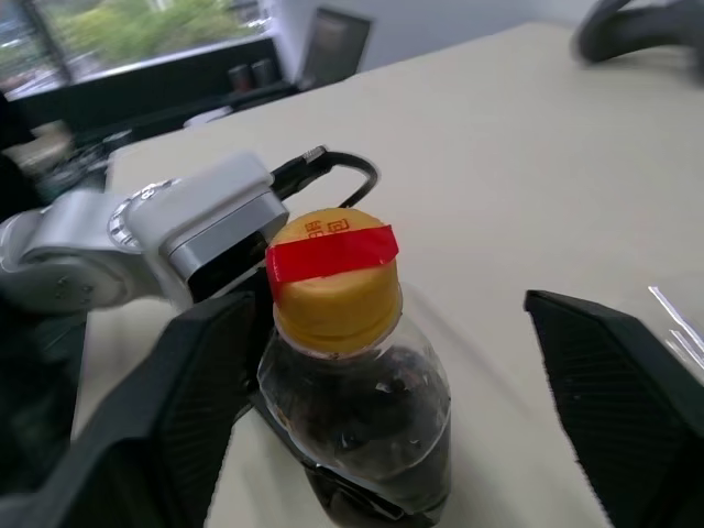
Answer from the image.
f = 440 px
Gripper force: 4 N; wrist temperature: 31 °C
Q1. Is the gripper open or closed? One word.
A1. Open

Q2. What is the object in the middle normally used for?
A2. It is a bottle, normally used for holding a drink or other liquid.

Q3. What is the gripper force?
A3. The gripper force is 4 N.

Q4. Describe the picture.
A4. A clear bottle of dark liquid with a yellow cap and a strip of red tape stands on a pale table between black gripper jaws, with a white and grey jointed device beside it.

Q5. What's the camera depth reading for the spot at column 446, row 296, in cm?
A5. I'd estimate 29.9cm.

